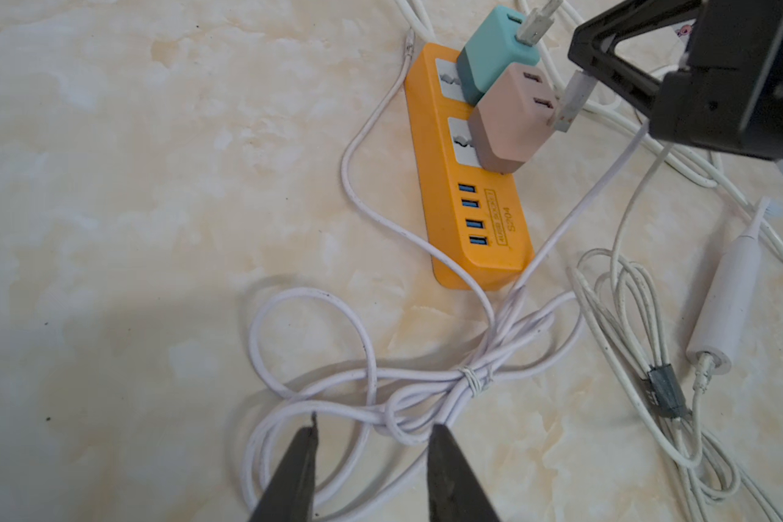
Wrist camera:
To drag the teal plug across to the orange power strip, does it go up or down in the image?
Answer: down
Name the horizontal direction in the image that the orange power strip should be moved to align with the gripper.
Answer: left
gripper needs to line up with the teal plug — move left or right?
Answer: right
